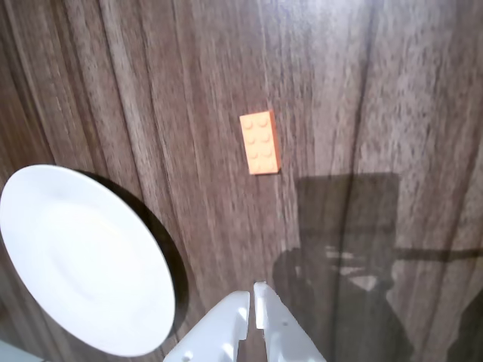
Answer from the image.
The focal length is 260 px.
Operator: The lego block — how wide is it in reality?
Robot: 1.9 centimeters
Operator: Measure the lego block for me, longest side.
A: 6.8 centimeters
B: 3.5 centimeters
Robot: B
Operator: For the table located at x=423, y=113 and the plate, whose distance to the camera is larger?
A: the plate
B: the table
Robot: A
